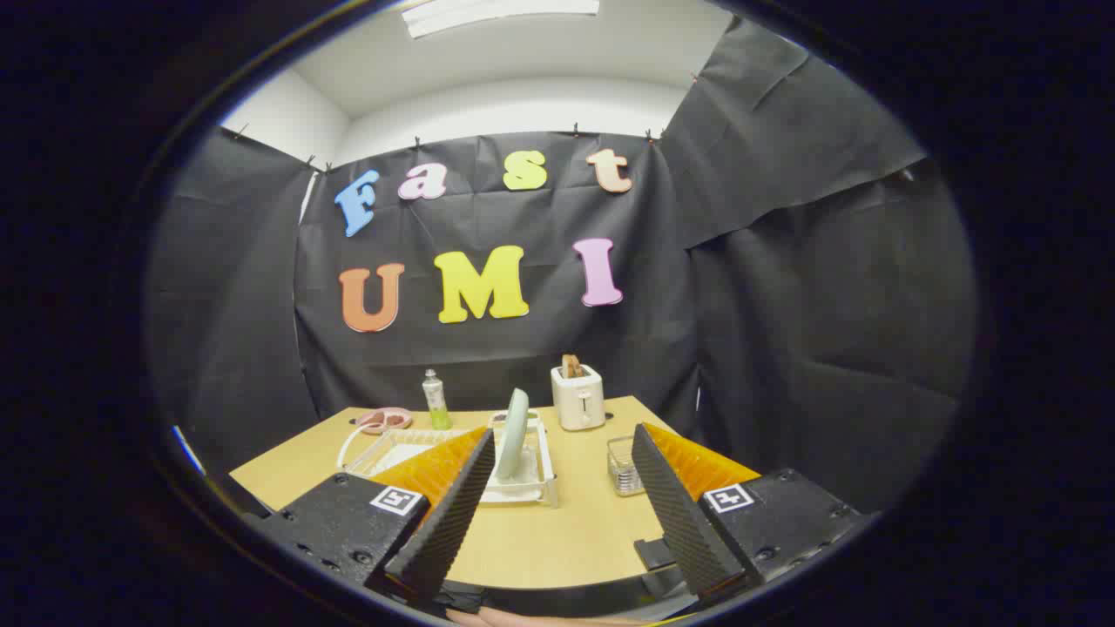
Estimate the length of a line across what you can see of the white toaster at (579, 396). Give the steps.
Physical size ≈ 13.4 cm
Edge pixels: (553, 400), (602, 394)
Size in the image = √((602 − 553)² + (400 − 394)²) = 49 px
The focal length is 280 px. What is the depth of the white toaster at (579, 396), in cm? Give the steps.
Depth = focal length × physical size / size in the image = 280 × 13.4 / 49 = 76.6 cm
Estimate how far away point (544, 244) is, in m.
1.065
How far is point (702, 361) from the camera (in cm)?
105.8
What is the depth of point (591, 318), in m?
1.083
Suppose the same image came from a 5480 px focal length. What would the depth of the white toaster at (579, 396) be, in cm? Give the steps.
Depth = focal length × physical size / size in the image = 5480 × 13.4 / 49 = 1498.6 cm
